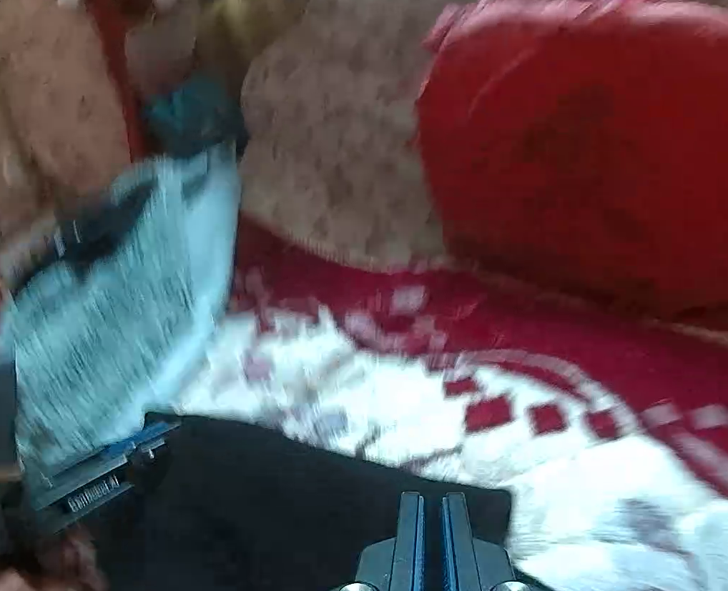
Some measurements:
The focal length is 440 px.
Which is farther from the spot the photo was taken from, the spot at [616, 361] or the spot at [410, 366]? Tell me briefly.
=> It would be the spot at [410, 366].
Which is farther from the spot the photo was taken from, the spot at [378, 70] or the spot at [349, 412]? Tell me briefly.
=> It would be the spot at [378, 70].
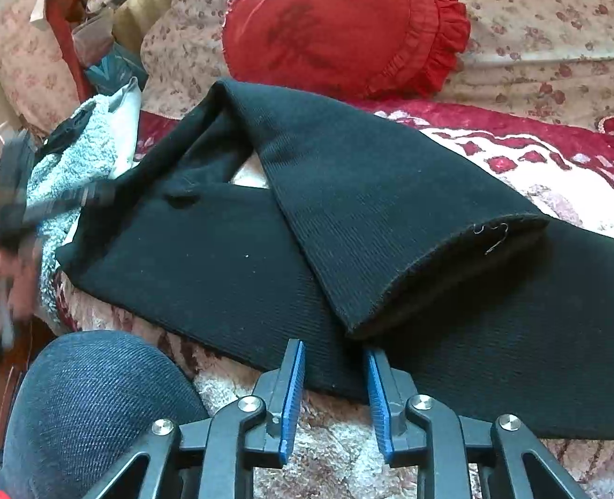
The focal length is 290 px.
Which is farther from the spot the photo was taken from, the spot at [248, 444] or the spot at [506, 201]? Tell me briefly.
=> It would be the spot at [506, 201].
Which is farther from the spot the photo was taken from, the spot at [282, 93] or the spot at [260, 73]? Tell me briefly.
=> It would be the spot at [260, 73].
